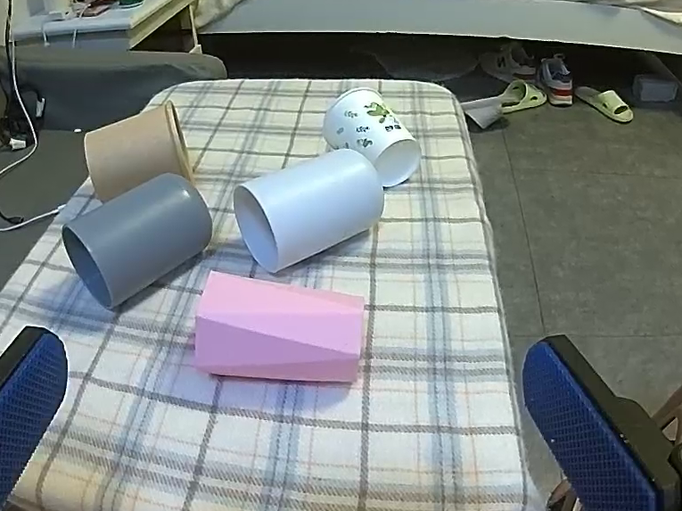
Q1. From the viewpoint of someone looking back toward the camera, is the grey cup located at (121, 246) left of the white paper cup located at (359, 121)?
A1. no

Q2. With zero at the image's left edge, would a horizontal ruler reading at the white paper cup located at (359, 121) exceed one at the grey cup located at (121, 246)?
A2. yes

